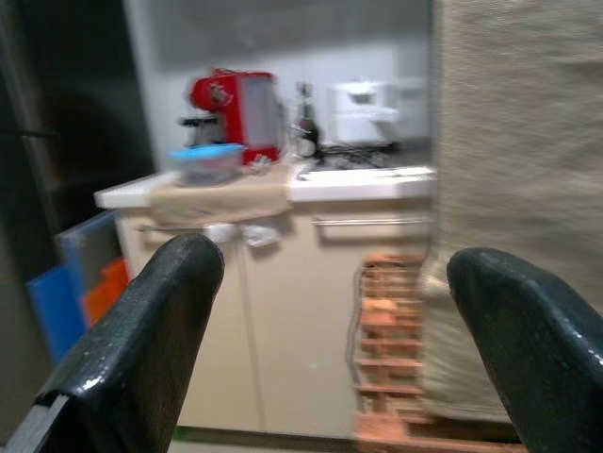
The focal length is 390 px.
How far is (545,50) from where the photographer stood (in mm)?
269

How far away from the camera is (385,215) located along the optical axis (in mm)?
811

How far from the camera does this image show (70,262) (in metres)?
0.892

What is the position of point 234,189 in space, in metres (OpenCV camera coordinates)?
(-0.156, -0.081, 0.849)

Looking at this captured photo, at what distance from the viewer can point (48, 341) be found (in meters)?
0.883

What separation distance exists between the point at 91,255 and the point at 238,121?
51.9cm

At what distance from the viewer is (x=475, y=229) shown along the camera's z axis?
0.313 metres

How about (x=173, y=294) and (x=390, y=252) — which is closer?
(x=173, y=294)

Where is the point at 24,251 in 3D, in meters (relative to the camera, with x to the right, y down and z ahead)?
(-0.631, 0.058, 0.855)

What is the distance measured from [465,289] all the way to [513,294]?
2.0 centimetres

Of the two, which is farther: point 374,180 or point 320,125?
point 320,125

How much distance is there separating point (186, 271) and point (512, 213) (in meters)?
0.294

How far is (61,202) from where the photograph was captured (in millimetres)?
933

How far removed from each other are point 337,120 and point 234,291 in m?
0.532

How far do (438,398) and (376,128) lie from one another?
2.600 ft

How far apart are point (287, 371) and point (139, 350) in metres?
0.956

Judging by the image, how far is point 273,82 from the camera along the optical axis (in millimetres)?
1178

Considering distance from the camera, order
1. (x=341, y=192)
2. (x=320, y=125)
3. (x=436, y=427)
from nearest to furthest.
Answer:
(x=436, y=427) → (x=341, y=192) → (x=320, y=125)

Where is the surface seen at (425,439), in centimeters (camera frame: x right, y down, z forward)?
(11.6, 20.4, 36.3)

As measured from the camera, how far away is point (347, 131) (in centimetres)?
105.0

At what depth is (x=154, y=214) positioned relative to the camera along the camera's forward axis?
0.894m

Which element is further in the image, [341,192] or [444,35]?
[341,192]

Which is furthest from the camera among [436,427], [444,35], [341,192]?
[341,192]
